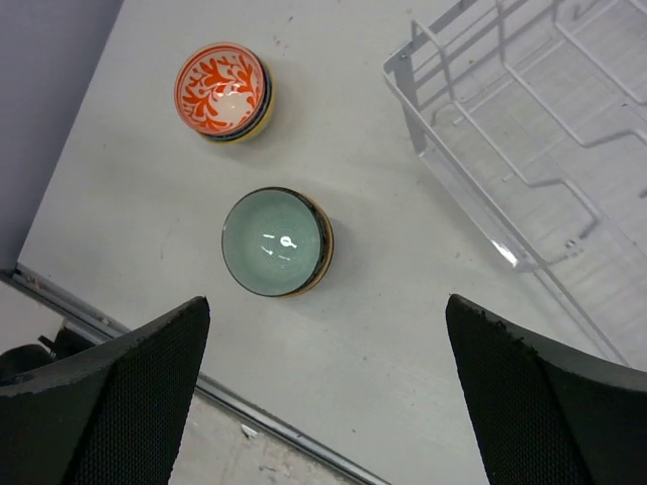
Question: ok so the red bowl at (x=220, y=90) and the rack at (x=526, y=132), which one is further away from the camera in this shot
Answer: The red bowl

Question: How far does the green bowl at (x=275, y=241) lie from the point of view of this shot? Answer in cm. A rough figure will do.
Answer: Roughly 43 centimeters

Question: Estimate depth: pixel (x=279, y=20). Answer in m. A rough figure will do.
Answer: Roughly 0.56 meters

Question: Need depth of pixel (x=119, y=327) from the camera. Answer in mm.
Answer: Roughly 576 millimeters

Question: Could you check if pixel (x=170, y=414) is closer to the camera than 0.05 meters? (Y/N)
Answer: N

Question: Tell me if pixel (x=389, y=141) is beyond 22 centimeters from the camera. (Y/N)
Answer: Y

